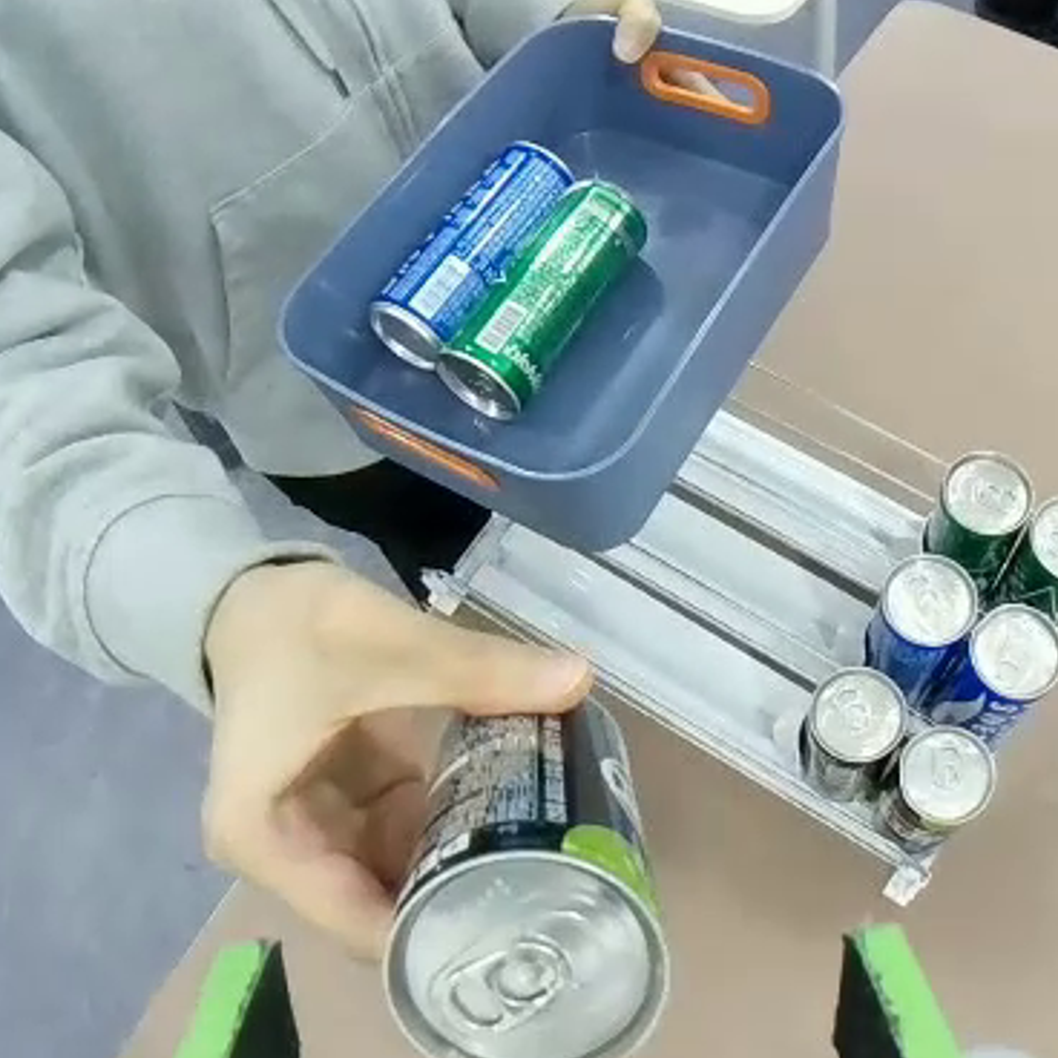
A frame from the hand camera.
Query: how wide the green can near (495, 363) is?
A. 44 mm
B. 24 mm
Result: A. 44 mm
